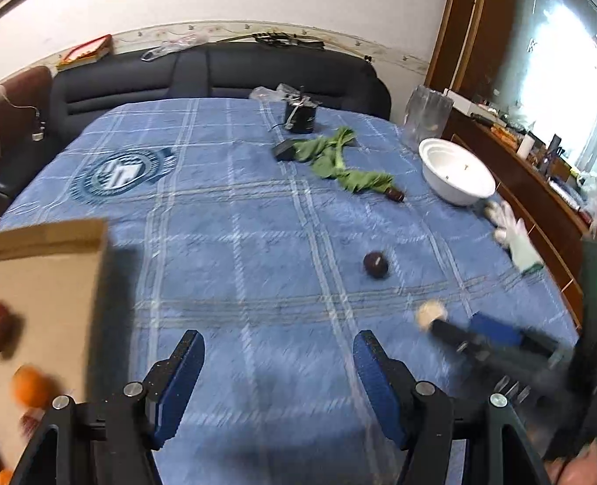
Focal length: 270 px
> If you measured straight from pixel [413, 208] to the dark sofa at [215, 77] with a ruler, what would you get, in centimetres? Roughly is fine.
111
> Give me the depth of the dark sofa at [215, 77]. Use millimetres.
1023
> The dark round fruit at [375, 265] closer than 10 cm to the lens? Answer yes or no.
no
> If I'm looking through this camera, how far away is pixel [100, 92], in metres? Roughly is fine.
0.91
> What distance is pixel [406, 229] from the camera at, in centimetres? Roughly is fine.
31
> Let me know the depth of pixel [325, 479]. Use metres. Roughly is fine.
0.12
